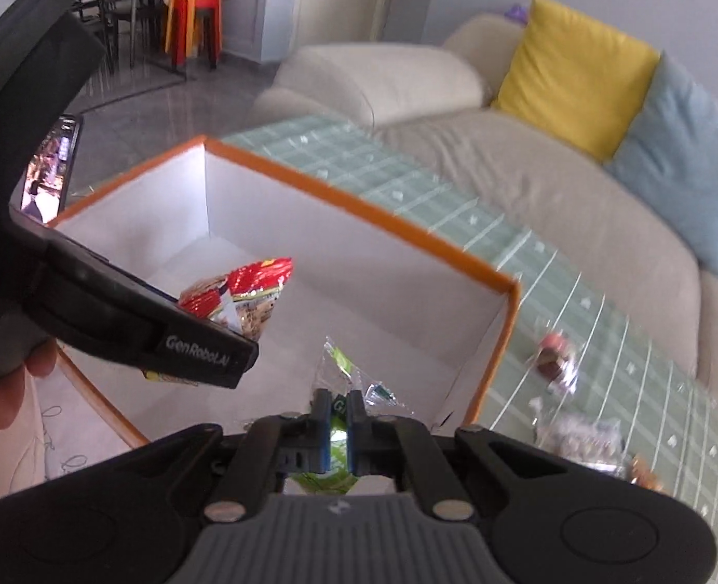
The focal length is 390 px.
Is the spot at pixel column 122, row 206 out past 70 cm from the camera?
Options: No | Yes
No

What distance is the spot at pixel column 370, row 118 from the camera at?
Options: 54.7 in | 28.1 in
28.1 in

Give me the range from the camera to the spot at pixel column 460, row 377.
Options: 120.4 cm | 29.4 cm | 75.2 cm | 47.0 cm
29.4 cm

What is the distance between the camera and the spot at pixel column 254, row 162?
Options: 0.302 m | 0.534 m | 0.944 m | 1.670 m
0.302 m

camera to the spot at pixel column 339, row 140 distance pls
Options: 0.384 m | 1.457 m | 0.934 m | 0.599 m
0.599 m

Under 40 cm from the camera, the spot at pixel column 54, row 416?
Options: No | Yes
Yes

